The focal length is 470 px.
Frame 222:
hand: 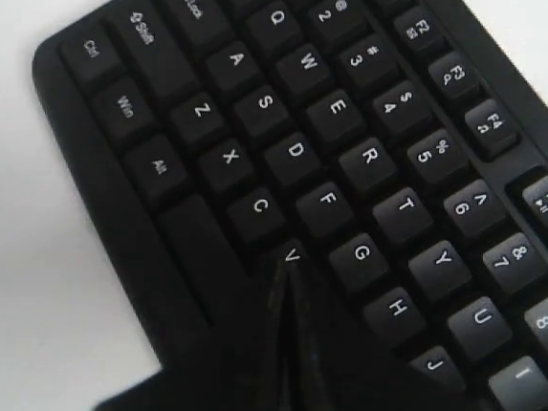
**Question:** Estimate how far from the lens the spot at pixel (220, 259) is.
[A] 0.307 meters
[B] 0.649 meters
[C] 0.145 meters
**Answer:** C

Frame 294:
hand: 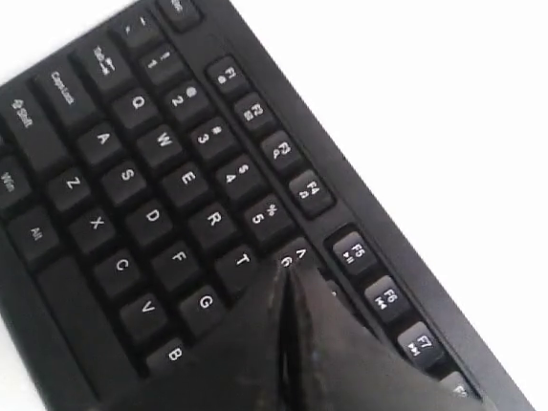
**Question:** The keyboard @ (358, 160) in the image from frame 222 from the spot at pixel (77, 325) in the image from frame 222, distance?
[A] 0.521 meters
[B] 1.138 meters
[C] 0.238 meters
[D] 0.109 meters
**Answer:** D

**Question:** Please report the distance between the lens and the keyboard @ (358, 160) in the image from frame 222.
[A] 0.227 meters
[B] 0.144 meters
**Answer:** B

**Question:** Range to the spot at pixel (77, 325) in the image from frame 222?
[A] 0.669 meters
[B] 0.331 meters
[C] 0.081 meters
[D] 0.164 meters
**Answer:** D

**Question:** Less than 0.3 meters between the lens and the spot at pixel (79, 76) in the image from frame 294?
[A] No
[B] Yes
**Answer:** B

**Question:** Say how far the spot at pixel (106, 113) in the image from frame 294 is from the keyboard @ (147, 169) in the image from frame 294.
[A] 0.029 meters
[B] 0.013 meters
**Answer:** A

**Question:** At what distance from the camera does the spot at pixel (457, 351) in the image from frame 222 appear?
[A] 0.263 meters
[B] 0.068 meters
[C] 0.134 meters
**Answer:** C

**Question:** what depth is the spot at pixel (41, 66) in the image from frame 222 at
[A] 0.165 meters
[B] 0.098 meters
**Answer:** A

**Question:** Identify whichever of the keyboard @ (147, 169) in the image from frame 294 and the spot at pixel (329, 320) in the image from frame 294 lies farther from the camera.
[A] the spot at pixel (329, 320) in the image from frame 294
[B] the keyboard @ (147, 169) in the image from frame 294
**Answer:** B

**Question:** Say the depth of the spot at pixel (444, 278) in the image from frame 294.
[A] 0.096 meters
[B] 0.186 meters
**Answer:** B

